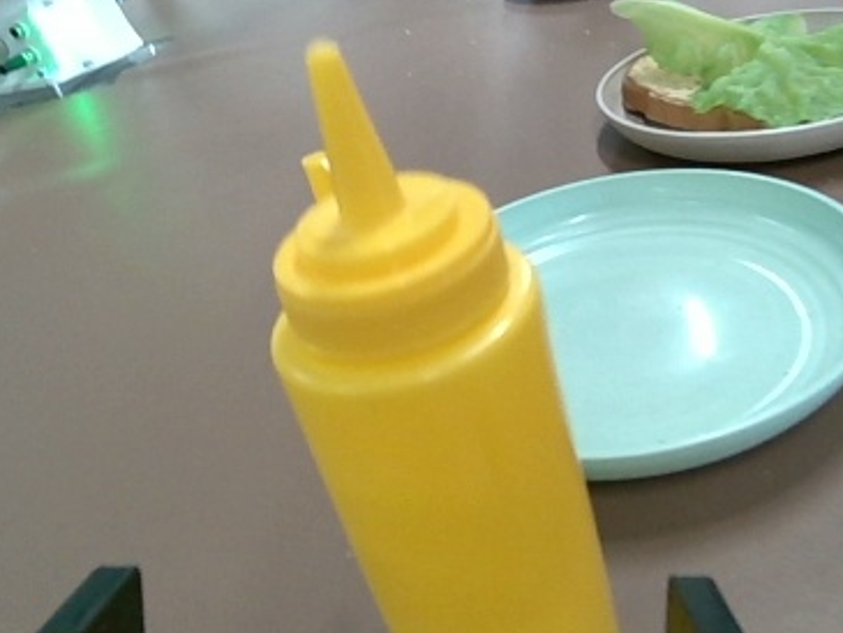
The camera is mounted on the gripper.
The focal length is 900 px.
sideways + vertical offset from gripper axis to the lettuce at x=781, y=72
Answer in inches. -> 6.9 in right and 4.9 in up
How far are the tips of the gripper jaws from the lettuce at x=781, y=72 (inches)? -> 15.1 in
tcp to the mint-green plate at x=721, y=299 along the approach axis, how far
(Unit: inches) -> 7.9 in
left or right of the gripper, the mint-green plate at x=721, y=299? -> Right
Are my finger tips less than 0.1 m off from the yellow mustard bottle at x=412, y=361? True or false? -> True
